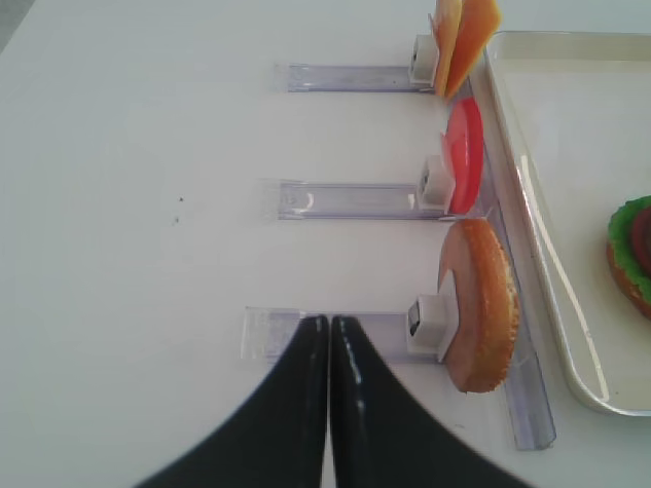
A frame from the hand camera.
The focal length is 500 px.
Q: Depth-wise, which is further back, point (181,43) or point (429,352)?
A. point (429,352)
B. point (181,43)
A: B
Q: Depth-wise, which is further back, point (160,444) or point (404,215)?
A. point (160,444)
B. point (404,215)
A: B
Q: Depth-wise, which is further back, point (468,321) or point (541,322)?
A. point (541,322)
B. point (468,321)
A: A
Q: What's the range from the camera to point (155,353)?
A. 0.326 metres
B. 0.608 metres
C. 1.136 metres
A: A
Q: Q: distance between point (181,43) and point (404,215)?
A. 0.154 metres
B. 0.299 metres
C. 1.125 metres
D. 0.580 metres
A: B
